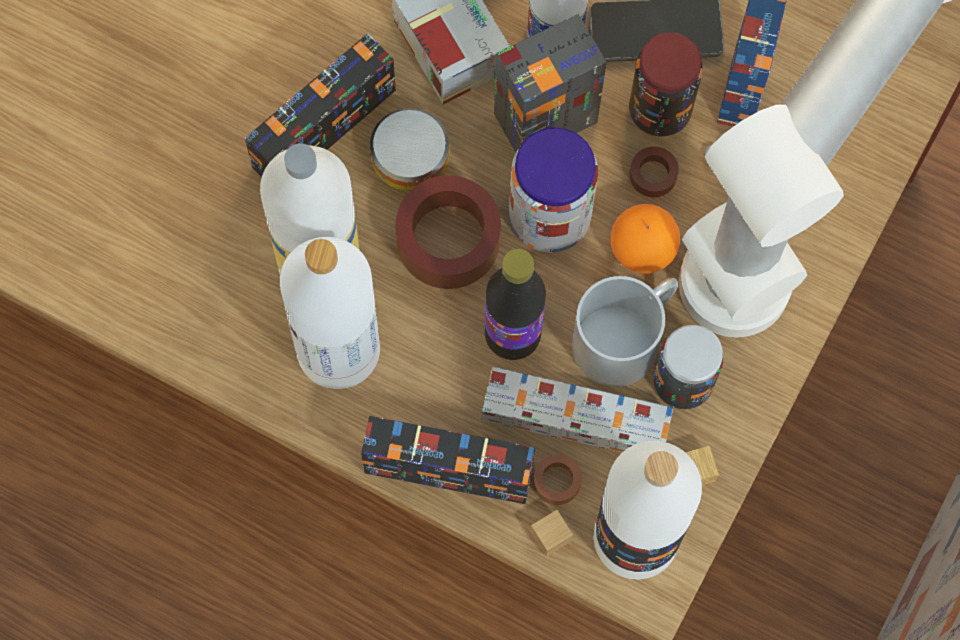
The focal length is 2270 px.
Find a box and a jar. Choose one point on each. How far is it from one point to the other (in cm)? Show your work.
Box: pixel (751, 60), depth: about 231.9 cm
Jar: pixel (552, 189), depth: about 228.9 cm
Difference across the image: about 24.4 cm
Depth difference = 231.9 - 228.9 = 3.0 cm
Distance = sqrt(difference across the image^2 + depth difference^2) = sqrt(24.4^2 + 3.0^2) = 24.6 cm
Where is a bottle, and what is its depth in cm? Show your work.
Location: (307, 199)
Edge pixels: (265, 214), (351, 193)
Span in the image = sqrt((351 - 265)^2 + (214 - 193)^2) = 89 px
Physical span: about 8.6 cm
Depth = focal length * physical span / span in the image = 2270 * 8.6 / 89 = 219.3 cm
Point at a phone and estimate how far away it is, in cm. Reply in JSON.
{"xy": [650, 19], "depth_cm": 250.2}
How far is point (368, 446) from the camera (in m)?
2.27
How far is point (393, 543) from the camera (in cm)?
304.0
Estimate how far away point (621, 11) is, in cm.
250.5
